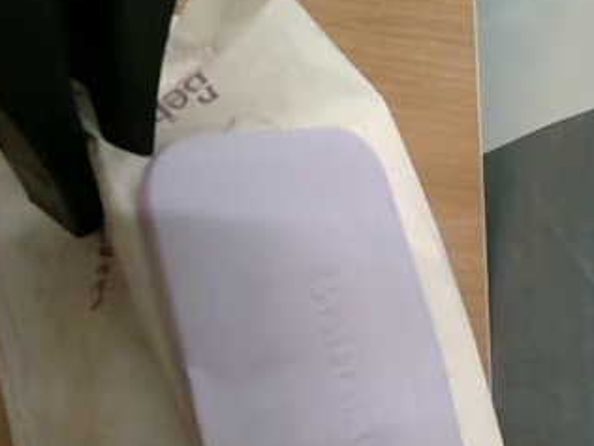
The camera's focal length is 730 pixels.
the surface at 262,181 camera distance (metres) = 0.15
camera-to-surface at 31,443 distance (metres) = 0.18
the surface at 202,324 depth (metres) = 0.14
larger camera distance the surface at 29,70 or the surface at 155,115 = surface at 155,115
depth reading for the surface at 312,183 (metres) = 0.16
